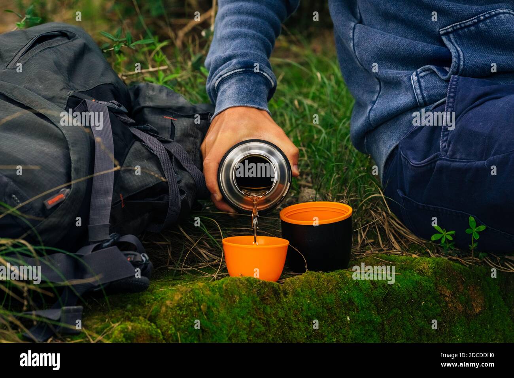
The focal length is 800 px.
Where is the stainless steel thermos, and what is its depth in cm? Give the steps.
Location: (254, 175)
Edge pixels: (221, 192), (287, 159)
Size in pixels = sqrt((287 - 221)**2 + (192 - 159)**2) = 74 px
Real size ~ 8.4 cm
Distance = focal length * real size / size in pixels = 800 * 8.4 / 74 = 90.8 cm
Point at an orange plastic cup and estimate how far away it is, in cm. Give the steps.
Location: (255, 256)
Edge pixels: (224, 254), (285, 258)
Size in pixels = sqrt((285 - 224)**2 + (258 - 254)**2) = 61 px
Real size ~ 6.5 cm
Distance = focal length * real size / size in pixels = 800 * 6.5 / 61 = 85.2 cm
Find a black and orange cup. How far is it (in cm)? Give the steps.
Location: (318, 236)
Edge pixels: (301, 203), (334, 269)
Size in pixels = sqrt((334 - 301)**2 + (269 - 203)**2) = 74 px
Real size ~ 8.2 cm
Distance = focal length * real size / size in pixels = 800 * 8.2 / 74 = 88.6 cm
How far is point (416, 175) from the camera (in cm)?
91.8
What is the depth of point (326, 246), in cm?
87.5
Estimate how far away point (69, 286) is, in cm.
74.6
